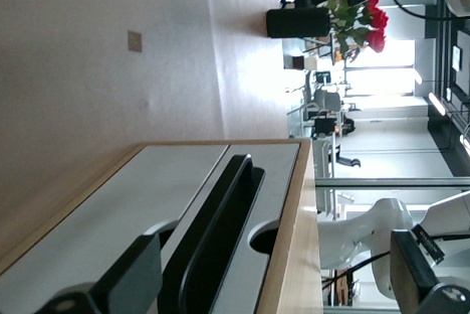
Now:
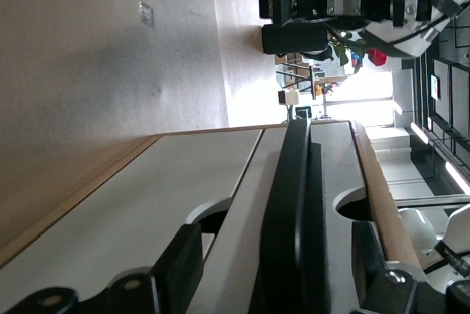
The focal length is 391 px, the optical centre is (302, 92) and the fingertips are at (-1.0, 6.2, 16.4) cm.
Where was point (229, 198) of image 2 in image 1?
[177, 220]
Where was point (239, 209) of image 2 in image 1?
[177, 235]
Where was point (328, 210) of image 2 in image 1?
[241, 243]
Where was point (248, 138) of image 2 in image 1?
[213, 154]
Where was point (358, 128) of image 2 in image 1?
[302, 154]
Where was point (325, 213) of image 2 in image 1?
[236, 247]
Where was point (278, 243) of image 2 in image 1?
[168, 295]
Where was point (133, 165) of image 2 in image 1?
[113, 179]
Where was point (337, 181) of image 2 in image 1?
[261, 212]
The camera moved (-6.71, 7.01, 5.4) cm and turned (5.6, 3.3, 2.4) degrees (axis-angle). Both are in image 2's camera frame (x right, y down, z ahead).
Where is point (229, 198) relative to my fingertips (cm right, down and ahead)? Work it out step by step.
Match in image 1: (177, 220)
Lens distortion: small
Without the rotation = (177, 220) rotated by (-5.6, -3.3, -2.4) degrees = (153, 273)
Disparity in x = 153 - 229 = -76 px
Pixels from centre = 153 - 302 = -149 px
Depth = (focal length · move right - pixels from centre · move ahead) / disparity = (391 · (-6.71) - (-149) · 5.4) / (-76) = (-2623.61 - (-804.6)) / (-76) = -1819.01 / (-76) = 23.9 cm
Right of the camera = (x - centre x) · depth / focal length = (229 - 302) · 23.9 / 391 = -4.5 cm
Down from the camera = (y - centre y) · depth / focal length = (198 - 92) · 23.9 / 391 = 6.5 cm
From the fingertips = (right, down, depth) - fingertips = (-4.5, 6.5, 23.9) - (-1.0, 6.2, 16.4) = (-3.5, 0.3, 7.5) cm
Would the fingertips close on that exact spot? no
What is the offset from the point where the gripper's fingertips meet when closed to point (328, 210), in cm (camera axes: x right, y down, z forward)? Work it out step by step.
Match in image 1: (241, 243)
Lens distortion: small
Without the rotation = (241, 243) rotated by (-5.6, -3.3, -2.4) degrees = (222, 294)
Disparity in x = 222 - 328 = -106 px
Pixels from centre = 222 - 302 = -80 px
Depth = (focal length · move right - pixels from centre · move ahead) / disparity = (391 · (-6.71) - (-80) · 5.4) / (-106) = (-2623.61 - (-432)) / (-106) = -2191.61 / (-106) = 20.7 cm
Right of the camera = (x - centre x) · depth / focal length = (328 - 302) · 20.7 / 391 = 1.4 cm
Down from the camera = (y - centre y) · depth / focal length = (210 - 92) · 20.7 / 391 = 6.2 cm
From the fingertips = (right, down, depth) - fingertips = (1.4, 6.2, 20.7) - (-1.0, 6.2, 16.4) = (2.4, 0.0, 4.3) cm
Would the fingertips close on that exact spot? no
